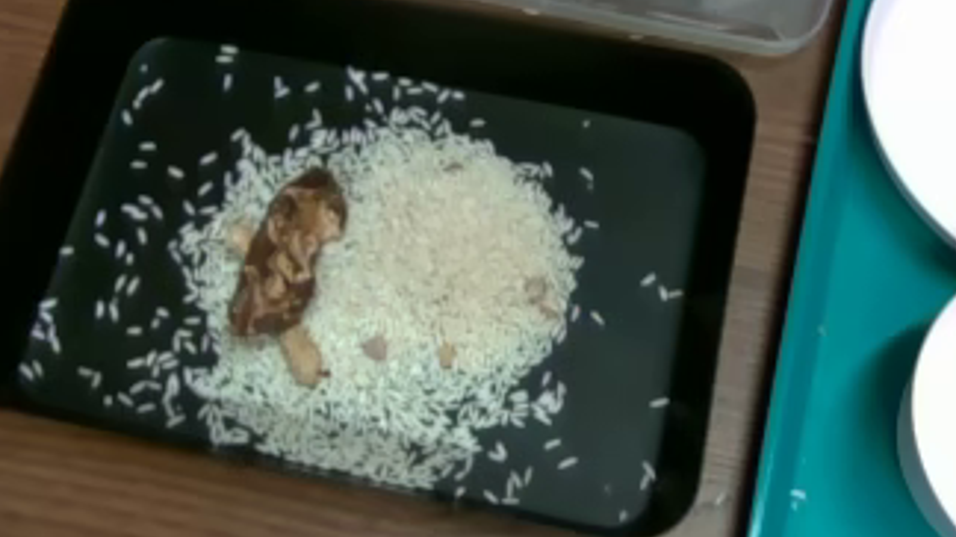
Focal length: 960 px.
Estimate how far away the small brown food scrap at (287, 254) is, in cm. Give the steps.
Actual size ≈ 6.9 cm
Edge pixels: (252, 335), (324, 173)
Size in pixels = √((324 − 252)² + (335 − 173)²) = 177 px
Depth = focal length × actual size ÷ size in pixels = 960 × 6.9 ÷ 177 = 37.4 cm
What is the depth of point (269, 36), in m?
0.398
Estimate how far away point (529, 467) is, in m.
0.353
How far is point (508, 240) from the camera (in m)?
0.377
